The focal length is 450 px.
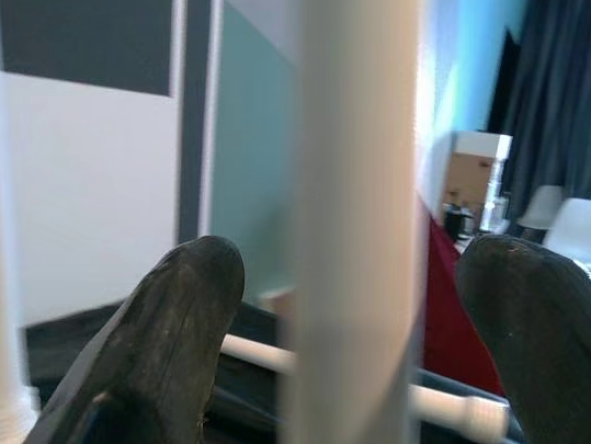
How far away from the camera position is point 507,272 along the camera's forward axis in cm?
8.0

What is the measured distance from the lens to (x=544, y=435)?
0.068 m

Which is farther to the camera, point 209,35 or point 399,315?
point 209,35

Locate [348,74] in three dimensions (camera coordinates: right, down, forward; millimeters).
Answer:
(9, -24, 74)

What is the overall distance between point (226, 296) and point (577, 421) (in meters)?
0.062

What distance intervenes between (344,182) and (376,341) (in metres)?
0.028

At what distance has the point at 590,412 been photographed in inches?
2.29

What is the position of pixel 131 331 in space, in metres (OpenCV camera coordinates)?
(-0.023, 0.015, 0.062)

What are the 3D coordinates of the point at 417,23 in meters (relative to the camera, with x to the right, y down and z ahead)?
(0.020, -0.033, 0.074)

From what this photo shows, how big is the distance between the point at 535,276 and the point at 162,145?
0.814 metres

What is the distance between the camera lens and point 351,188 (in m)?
0.076

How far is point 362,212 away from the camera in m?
0.076

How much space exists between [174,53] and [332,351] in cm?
83.3

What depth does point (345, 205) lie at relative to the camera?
0.252 ft

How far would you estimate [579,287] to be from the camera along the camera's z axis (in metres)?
0.067

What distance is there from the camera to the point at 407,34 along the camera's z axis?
73 millimetres

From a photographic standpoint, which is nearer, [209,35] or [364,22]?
[364,22]

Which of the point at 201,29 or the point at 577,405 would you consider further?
the point at 201,29

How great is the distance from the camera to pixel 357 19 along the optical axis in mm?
72

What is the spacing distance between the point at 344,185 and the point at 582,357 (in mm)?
44
